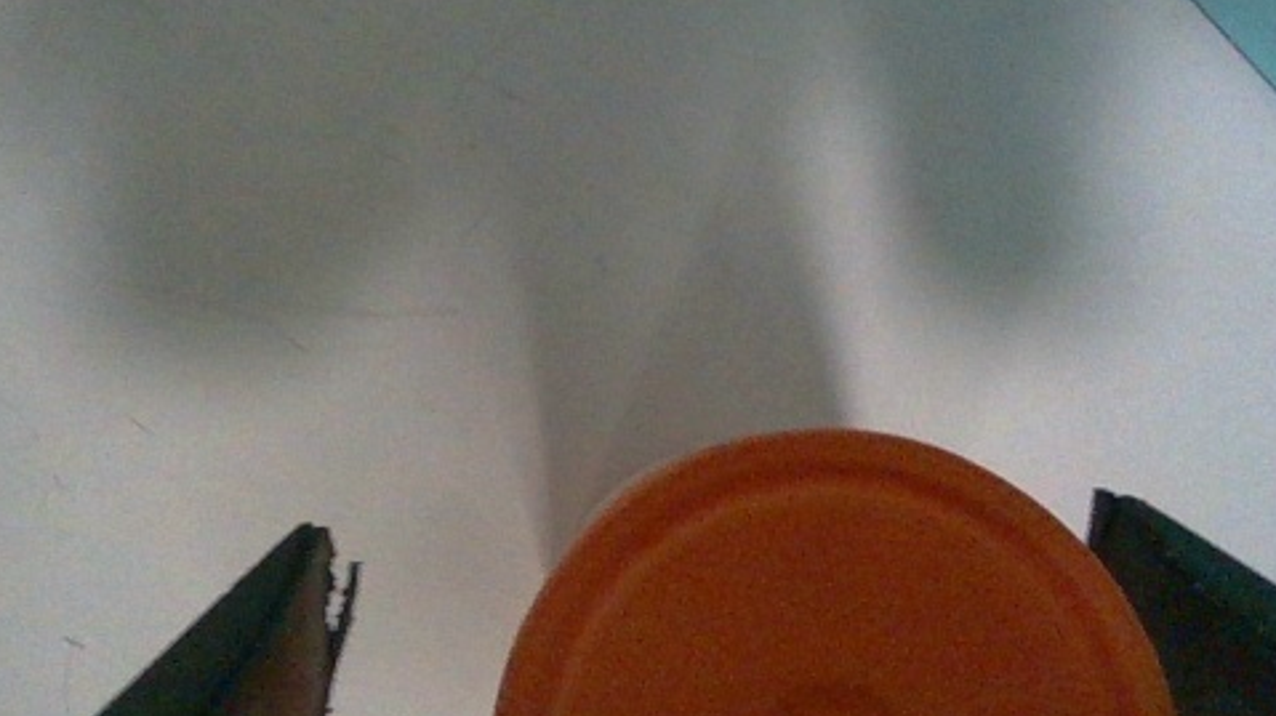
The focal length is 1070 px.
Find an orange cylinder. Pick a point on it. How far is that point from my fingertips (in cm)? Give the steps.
Where the fingertips would meet: pixel (664, 535), depth ≈ 10.0 cm
Orange cylinder: pixel (835, 714), depth ≈ 6.9 cm
Forward = object depth − fingertip depth = 6.9 − 10.0 = -3.1 cm
Right of the fingertips ≈ 0.9 cm
Down from the fingertips ≈ 0.5 cm
Distance = √(forward² + right² + down²) = √((-3.1)² + 0.9² + 0.5²) = 3.3 cm
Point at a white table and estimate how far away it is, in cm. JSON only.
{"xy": [265, 46], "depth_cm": 15.7}
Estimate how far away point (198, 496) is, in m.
0.15
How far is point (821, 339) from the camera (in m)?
0.15
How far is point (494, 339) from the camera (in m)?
0.15
